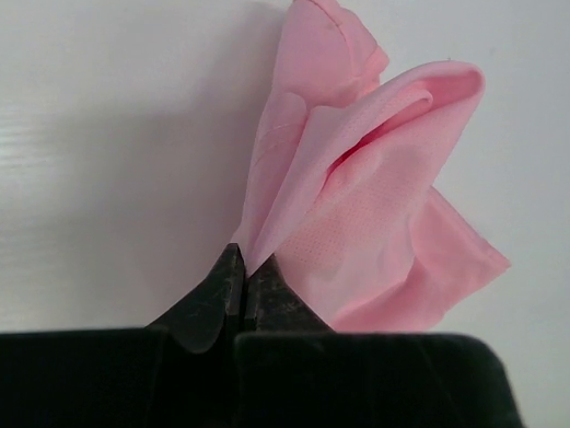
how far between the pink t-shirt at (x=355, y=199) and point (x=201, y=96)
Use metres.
0.121m
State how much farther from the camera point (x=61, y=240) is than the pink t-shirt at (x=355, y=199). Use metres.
0.057m
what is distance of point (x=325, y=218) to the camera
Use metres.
0.156m
